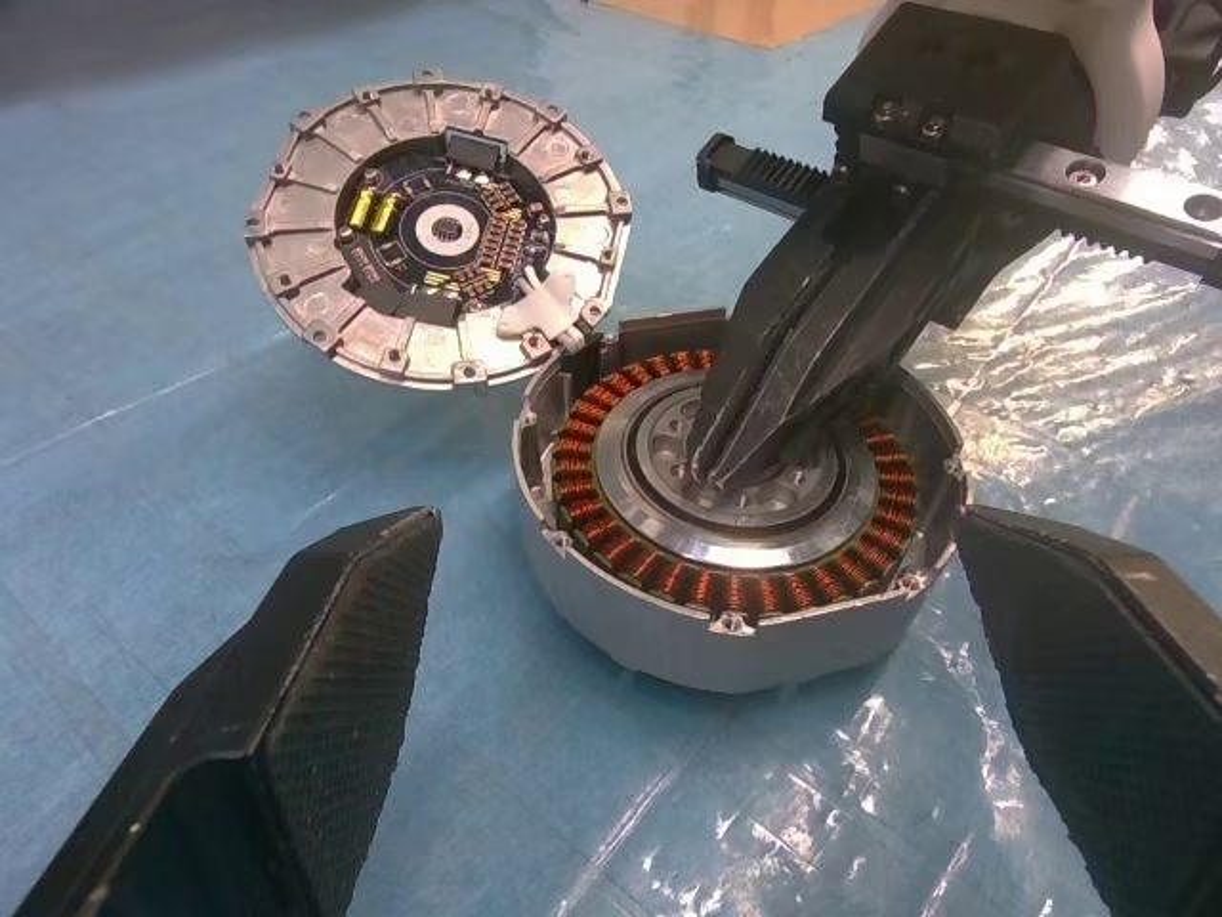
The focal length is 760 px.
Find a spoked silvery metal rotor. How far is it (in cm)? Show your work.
Pixel: (440, 224)
Opposite edges: (264, 189), (616, 277)
Span in pixels = sqrt((616 - 264)**2 + (277 - 189)**2) = 363 px
True span ~ 8.5 cm
Depth = focal length * true span / span in pixels = 760 * 8.5 / 363 = 17.8 cm
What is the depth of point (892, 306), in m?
0.14
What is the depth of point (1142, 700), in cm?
6.7
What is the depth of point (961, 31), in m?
0.14
